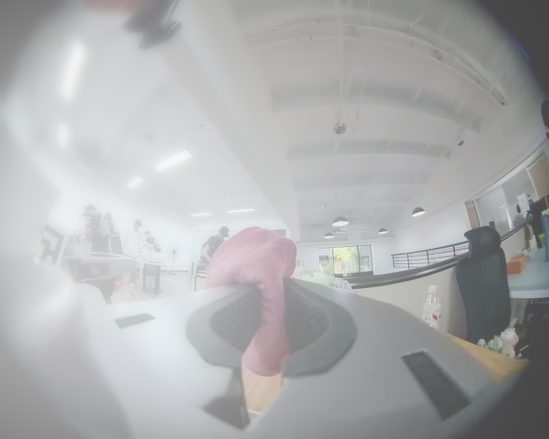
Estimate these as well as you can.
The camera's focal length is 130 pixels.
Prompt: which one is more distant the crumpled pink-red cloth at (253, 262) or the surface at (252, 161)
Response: the surface at (252, 161)

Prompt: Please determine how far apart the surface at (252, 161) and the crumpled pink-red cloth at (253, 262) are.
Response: 1.48 m

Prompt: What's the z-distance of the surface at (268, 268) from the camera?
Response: 0.09 m

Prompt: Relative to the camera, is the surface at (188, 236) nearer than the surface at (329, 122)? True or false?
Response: false

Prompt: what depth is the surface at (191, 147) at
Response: 2.71 m

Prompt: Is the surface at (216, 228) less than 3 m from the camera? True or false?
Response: false

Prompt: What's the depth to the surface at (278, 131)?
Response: 2.47 m

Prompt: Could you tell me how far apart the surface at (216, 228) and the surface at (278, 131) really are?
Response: 5.06 m

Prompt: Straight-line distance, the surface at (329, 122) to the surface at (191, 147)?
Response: 3.28 m

